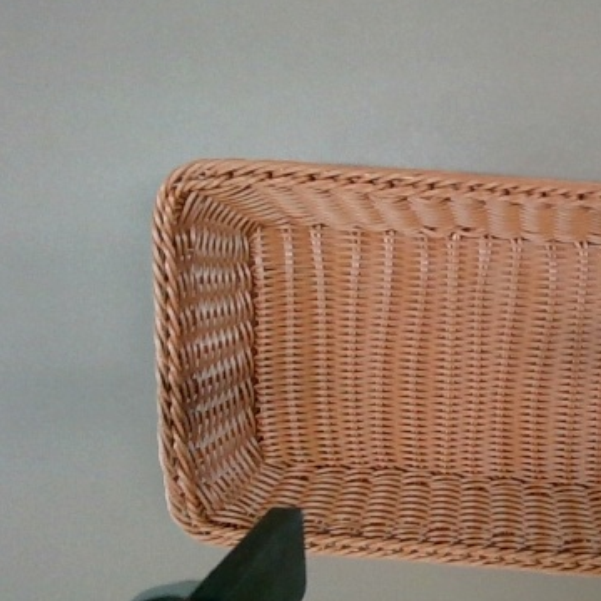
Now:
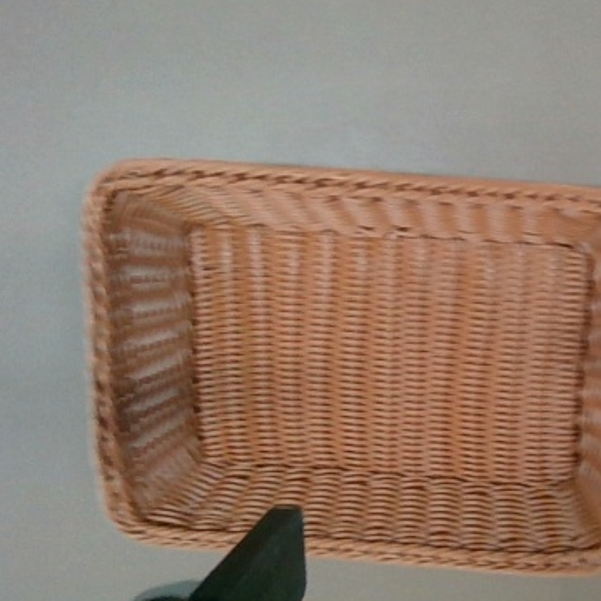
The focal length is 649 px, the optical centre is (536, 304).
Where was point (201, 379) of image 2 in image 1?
[261, 380]
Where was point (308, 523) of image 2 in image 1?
[370, 524]
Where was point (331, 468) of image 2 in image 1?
[390, 469]
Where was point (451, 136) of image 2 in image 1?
[514, 135]
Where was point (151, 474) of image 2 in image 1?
[214, 475]
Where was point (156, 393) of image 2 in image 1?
[218, 393]
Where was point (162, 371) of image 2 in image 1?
[224, 372]
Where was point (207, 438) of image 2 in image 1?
[267, 439]
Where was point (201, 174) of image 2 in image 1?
[271, 174]
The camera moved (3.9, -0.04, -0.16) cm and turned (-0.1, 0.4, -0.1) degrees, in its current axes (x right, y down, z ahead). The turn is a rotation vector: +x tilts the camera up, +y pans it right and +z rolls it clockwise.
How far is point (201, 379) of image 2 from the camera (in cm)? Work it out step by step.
In image 1: (261, 380)
Lens distortion: small
Corrected for the turn = (261, 380) rotated by (0.1, -0.4, 0.1) degrees = (256, 379)
Parallax in x = 256 - 201 = 55 px
Pixels from centre = 256 - 536 = -280 px
Depth = (focal length · move right - pixels from centre · move ahead) / parallax = (649 · 3.9 - (-280) · (-0.16)) / 55 = (2531.1 - 44.8) / 55 = 2486.3 / 55 = 45.2 cm
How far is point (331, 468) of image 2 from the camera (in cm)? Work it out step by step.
In image 1: (390, 469)
Lens distortion: small
Corrected for the turn = (390, 469) rotated by (0.1, -0.4, 0.1) degrees = (385, 468)
Parallax in x = 385 - 331 = 54 px
Pixels from centre = 385 - 536 = -151 px
Depth = (focal length · move right - pixels from centre · move ahead) / parallax = (649 · 3.9 - (-151) · (-0.16)) / 54 = (2531.1 - 24.16) / 54 = 2506.94 / 54 = 46.4 cm
